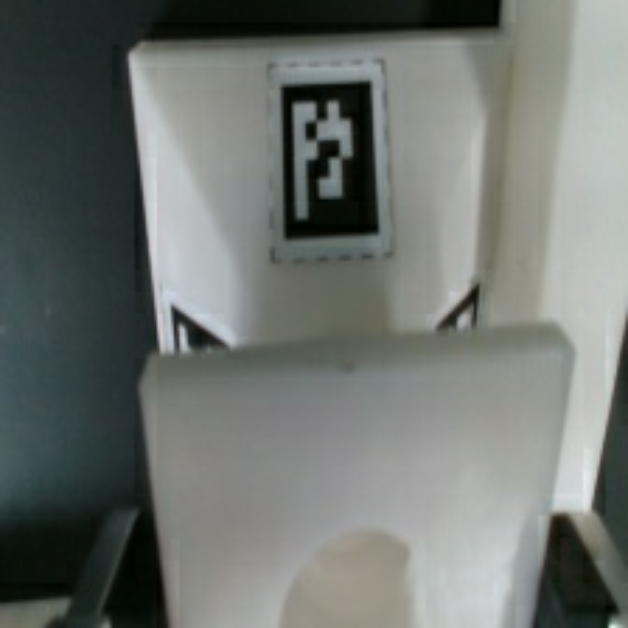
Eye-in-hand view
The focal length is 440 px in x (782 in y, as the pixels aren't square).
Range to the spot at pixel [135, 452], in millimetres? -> 133 millimetres.
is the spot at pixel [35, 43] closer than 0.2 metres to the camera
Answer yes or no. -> Yes
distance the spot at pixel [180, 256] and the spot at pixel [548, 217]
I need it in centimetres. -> Close to 8 centimetres.
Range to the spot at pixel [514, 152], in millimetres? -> The camera is 106 millimetres from the spot at pixel [514, 152].
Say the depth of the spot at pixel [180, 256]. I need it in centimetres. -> The spot at pixel [180, 256] sits about 9 centimetres away.
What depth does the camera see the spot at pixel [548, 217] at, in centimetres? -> 9 centimetres, roughly.
